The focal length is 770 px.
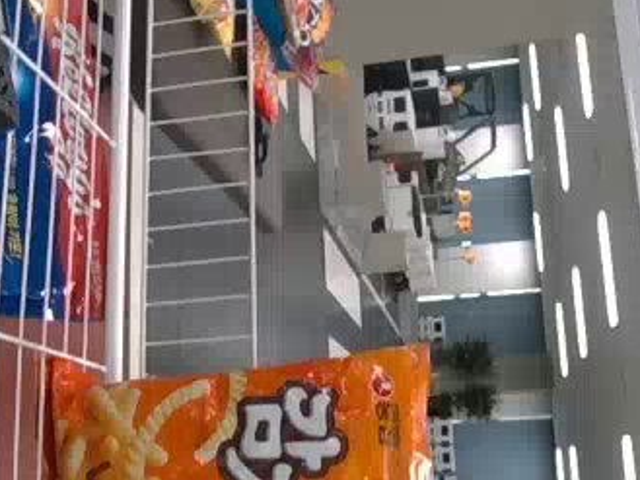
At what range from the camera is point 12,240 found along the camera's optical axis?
1.556ft

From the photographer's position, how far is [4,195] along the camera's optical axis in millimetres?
471

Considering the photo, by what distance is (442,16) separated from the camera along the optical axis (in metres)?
2.373

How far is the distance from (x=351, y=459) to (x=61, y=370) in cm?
17.0

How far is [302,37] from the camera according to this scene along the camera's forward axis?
64.23 inches

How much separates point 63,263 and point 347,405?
214 mm

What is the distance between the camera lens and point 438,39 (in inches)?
96.82

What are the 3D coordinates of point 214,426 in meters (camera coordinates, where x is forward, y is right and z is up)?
(0.404, -0.056, -0.101)

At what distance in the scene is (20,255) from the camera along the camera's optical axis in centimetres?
47.7

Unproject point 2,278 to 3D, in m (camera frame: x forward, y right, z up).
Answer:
(0.467, -0.193, -0.024)

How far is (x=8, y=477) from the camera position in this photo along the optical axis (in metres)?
0.384

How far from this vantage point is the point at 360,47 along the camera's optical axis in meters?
2.470

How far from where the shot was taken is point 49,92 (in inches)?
19.73

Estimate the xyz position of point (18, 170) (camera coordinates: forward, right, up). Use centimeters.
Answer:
(48.2, -18.7, 4.3)

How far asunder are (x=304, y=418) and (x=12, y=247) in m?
0.213
